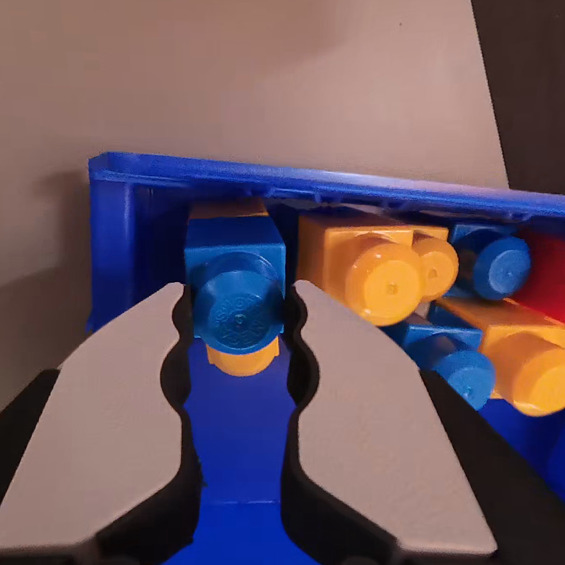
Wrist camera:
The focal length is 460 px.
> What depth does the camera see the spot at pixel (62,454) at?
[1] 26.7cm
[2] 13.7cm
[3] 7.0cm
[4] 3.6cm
3
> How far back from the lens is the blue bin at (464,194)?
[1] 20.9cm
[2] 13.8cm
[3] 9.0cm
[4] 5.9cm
2
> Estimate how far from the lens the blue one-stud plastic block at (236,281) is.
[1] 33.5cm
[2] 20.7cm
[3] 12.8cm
3
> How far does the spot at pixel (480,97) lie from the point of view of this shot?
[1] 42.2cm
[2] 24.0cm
2
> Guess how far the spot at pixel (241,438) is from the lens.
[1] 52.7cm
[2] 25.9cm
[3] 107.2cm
2
